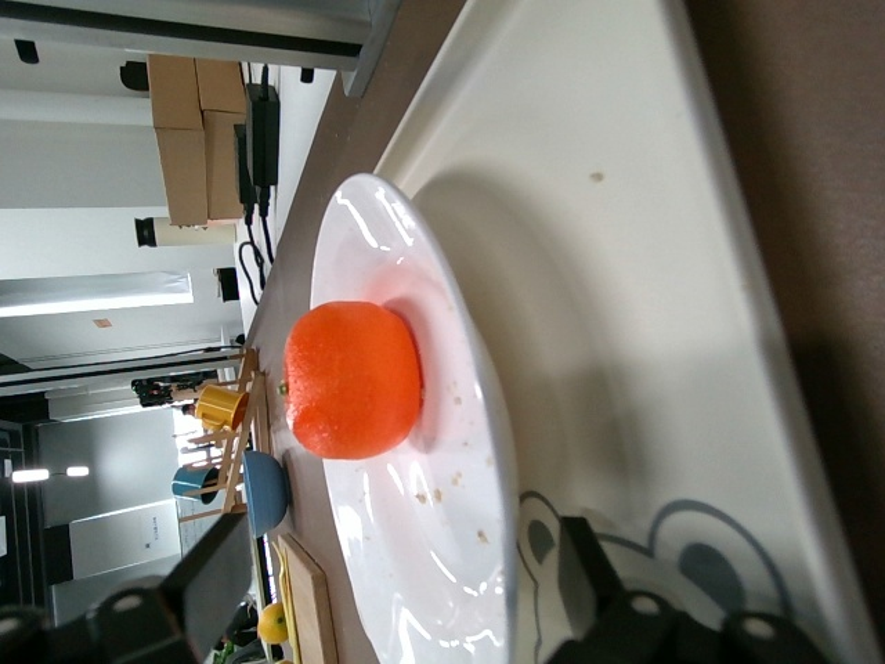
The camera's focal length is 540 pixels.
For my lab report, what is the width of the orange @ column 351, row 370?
2.2 inches
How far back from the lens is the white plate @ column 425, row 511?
9.5 inches
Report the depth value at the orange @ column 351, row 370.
8.1 inches
